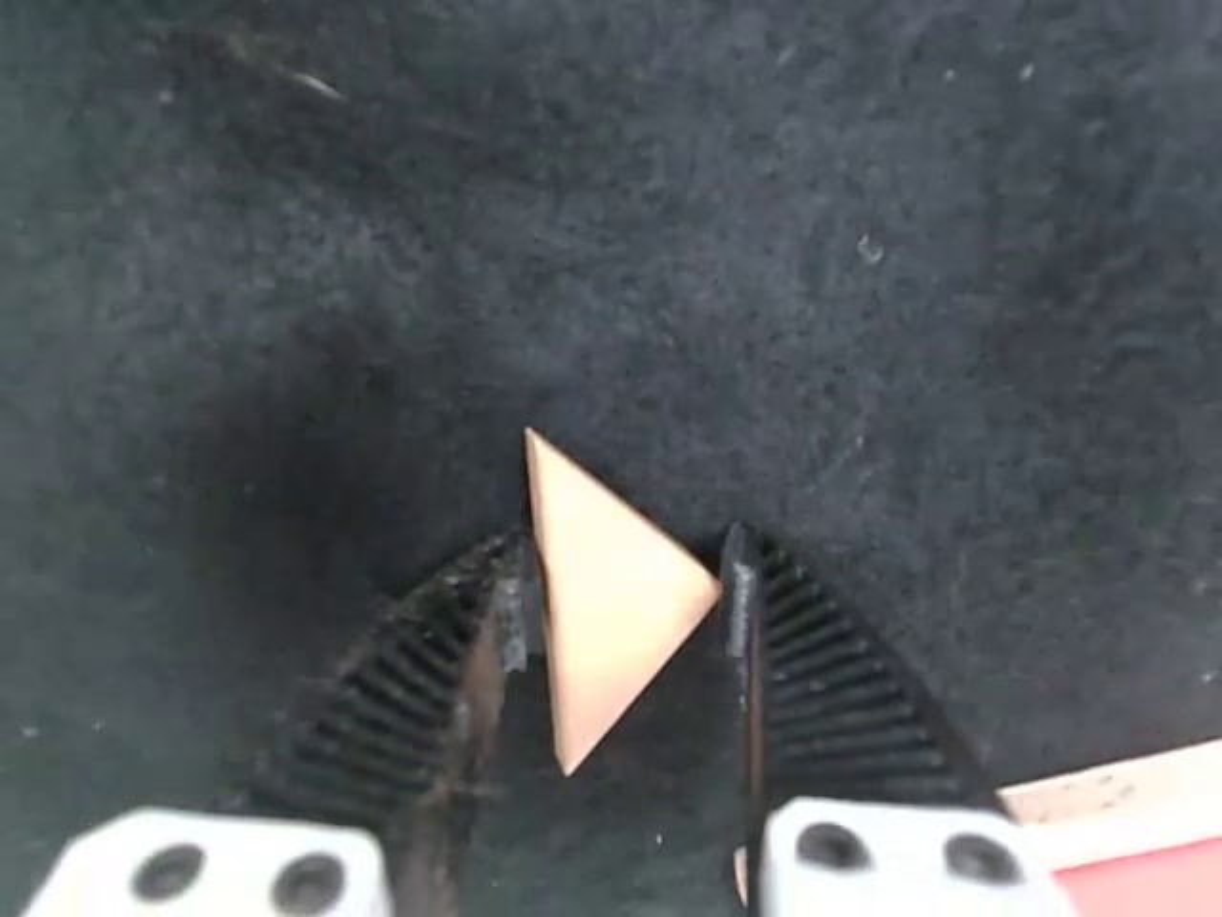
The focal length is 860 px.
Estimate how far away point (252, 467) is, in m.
0.124
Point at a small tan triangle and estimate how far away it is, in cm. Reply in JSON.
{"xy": [631, 593], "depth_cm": 12.4}
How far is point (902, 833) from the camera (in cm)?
7.6
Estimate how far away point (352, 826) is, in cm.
7.9
